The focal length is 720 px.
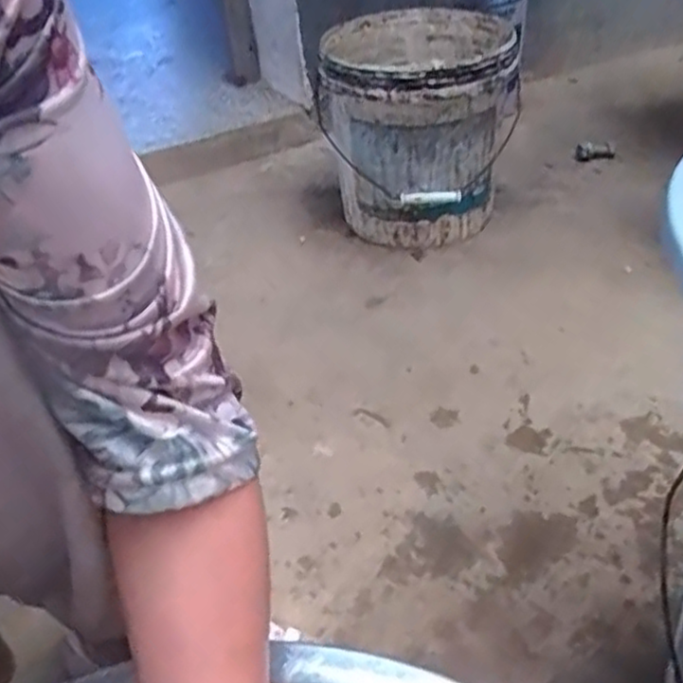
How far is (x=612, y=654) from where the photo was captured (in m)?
0.534

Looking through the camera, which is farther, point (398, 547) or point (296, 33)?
point (296, 33)

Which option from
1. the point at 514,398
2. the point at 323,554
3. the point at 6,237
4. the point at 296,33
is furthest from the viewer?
the point at 296,33

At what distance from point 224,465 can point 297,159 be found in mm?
1002

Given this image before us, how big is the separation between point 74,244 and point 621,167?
1050mm

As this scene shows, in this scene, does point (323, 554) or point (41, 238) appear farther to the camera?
point (323, 554)

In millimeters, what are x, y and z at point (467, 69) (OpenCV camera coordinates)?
(143, -308, 815)

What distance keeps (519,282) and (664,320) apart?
7.76 inches

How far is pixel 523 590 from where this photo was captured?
57.5cm

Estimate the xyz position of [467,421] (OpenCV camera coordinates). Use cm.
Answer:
(12.6, 7.9, 71.8)

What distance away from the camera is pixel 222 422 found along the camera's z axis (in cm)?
31.4

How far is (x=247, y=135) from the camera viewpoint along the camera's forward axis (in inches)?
49.50

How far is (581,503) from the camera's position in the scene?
64.4 centimetres

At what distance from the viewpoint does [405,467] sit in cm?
67.9

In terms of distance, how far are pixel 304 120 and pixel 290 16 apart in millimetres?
167

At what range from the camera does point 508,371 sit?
78.4 centimetres

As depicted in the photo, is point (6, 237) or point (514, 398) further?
point (514, 398)

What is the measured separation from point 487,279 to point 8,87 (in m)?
0.776

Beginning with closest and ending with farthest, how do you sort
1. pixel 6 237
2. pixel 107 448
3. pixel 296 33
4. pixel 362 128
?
pixel 6 237 → pixel 107 448 → pixel 362 128 → pixel 296 33

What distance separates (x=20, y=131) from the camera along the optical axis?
219 mm

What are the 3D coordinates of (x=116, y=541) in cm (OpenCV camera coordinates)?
(-10.0, 8.9, 32.2)

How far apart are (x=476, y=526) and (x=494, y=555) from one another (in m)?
0.031

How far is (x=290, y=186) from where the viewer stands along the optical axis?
3.837 feet
